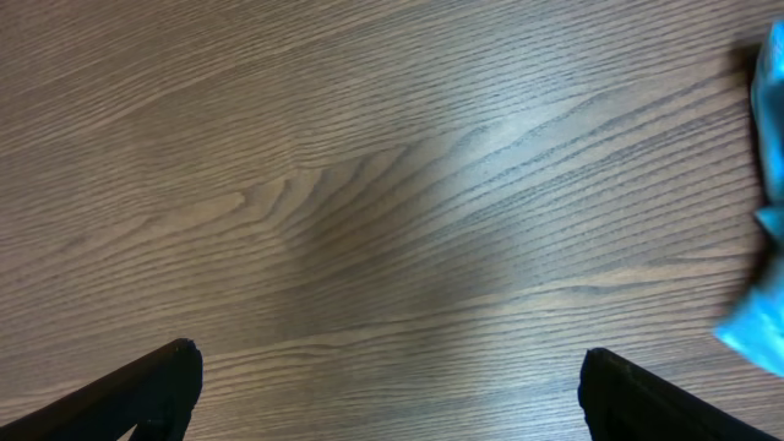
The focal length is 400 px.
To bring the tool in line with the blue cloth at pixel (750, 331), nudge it right.
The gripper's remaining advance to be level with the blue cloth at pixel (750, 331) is 0.135 metres.
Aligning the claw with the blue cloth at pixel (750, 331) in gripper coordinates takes 0.240 metres right and 0.111 metres down.
